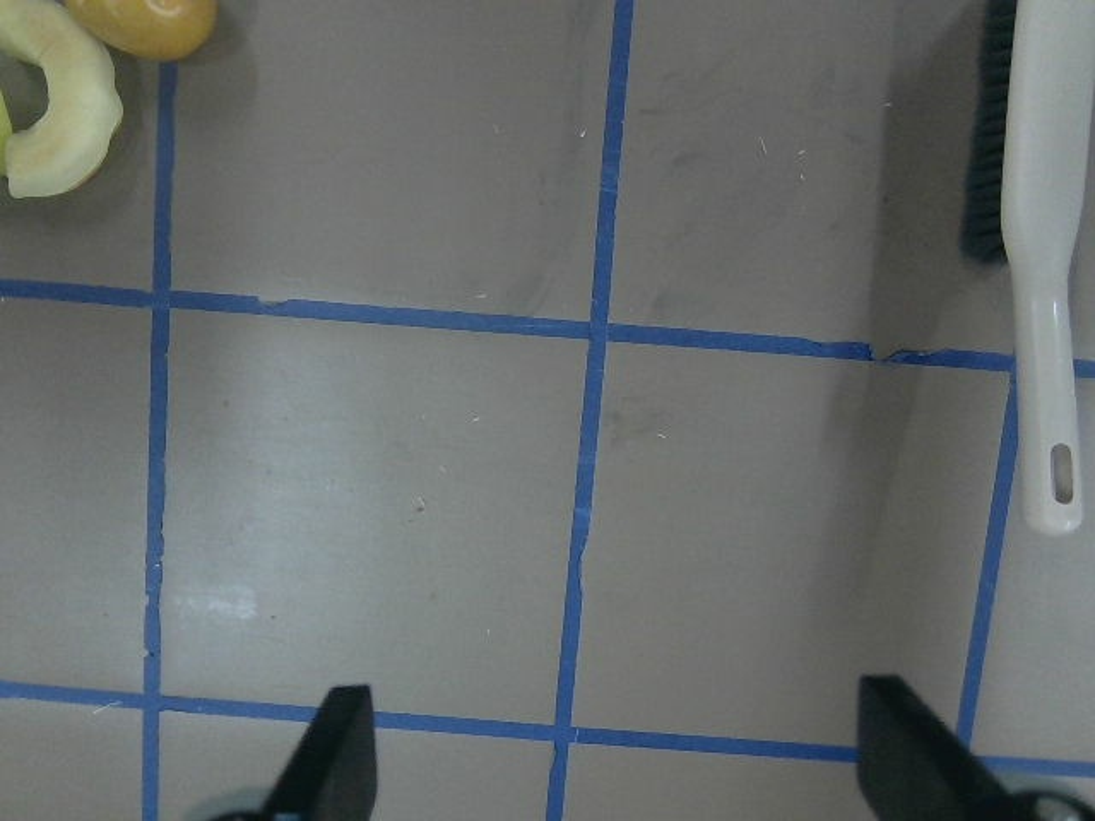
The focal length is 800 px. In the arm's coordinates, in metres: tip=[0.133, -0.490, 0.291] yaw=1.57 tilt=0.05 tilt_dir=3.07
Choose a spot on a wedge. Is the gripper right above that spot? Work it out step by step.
Wedge: at (60, 120)
Where the gripper would land: (575, 487)
Gap right in the image: about -0.258 m
Gap up in the image: about 0.198 m
Image right, in the arm's axes = (cos(yaw), sin(yaw)) = (cos(1.57), sin(1.57)) = (0.001, 1.000)
Image up, in the arm's axes = (-sin(yaw), cos(yaw)) = (-1.000, 0.001)
Move = gap right * image right + gap up * image up = -0.258 * (0.001, 1.000) + 0.198 * (-1.000, 0.001) = (-0.198, -0.258) m
Goal = tip + move = (0.133, -0.490) + (-0.198, -0.258) = (-0.065, -0.748) m
Distance to move = sqrt((-0.198)^2 + (-0.258)^2) = 0.325 m
Lined up (within 0.02 m)? 0.325 >= 0.02, so no
